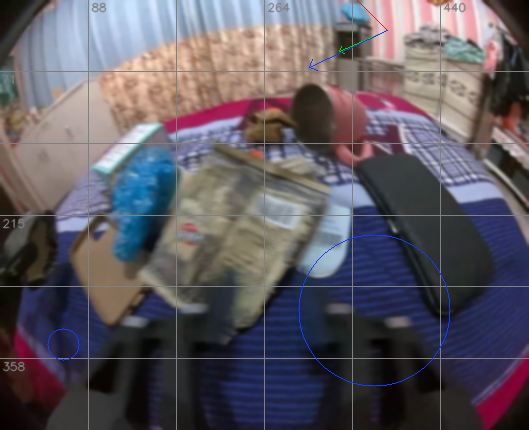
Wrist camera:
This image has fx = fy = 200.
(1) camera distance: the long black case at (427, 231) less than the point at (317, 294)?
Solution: no
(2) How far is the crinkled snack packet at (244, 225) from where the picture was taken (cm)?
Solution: 12.9 cm
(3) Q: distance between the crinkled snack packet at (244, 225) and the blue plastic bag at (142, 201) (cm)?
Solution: 8.0 cm
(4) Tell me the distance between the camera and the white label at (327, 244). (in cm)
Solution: 12.9 cm
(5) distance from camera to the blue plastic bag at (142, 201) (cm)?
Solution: 13.1 cm
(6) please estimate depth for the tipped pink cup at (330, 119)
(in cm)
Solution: 16.9 cm
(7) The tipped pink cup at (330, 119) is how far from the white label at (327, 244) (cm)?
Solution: 11.9 cm
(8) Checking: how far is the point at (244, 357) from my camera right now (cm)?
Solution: 9.3 cm
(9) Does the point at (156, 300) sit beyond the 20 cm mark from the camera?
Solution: no
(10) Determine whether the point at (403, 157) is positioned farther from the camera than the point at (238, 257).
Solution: yes
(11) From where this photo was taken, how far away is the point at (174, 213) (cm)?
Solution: 14.2 cm
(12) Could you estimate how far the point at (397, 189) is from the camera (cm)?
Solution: 14.1 cm
